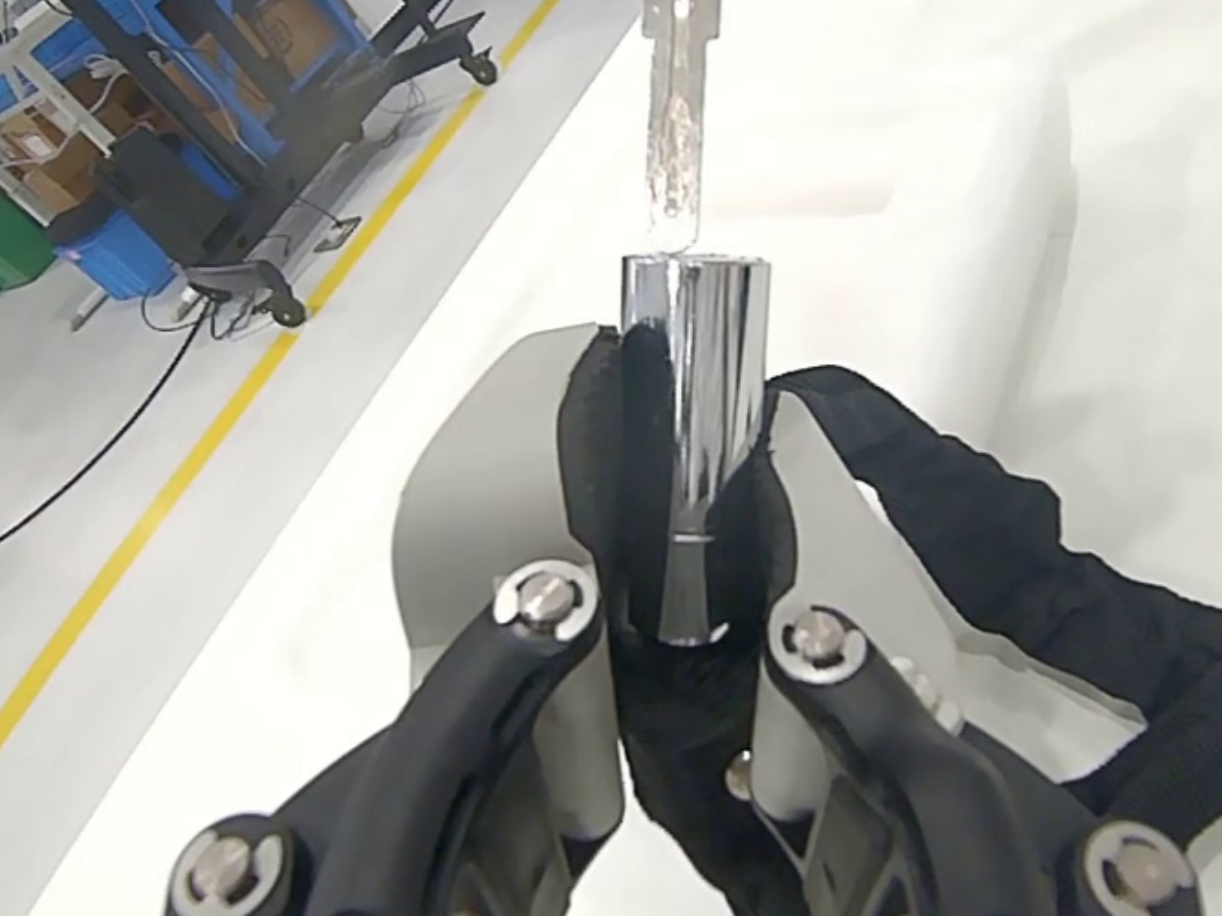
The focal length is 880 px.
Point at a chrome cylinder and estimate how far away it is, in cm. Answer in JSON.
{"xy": [689, 312], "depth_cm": 11.1}
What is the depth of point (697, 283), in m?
0.11
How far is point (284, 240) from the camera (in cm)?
245.8
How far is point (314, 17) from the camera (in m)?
3.00
